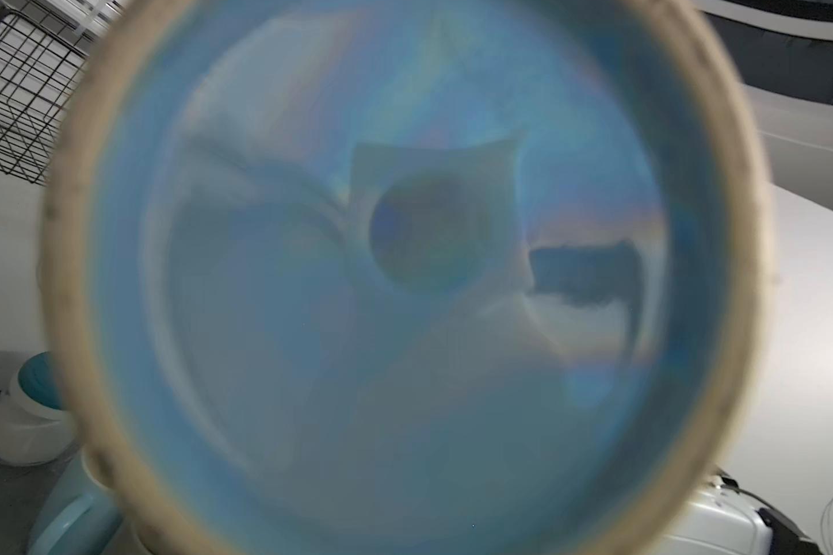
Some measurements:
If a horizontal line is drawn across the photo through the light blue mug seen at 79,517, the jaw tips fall above it.
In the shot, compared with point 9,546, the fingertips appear higher.
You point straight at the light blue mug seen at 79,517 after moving 28.8 cm left and 26.1 cm down.
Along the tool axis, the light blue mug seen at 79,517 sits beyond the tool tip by 12.7 cm.
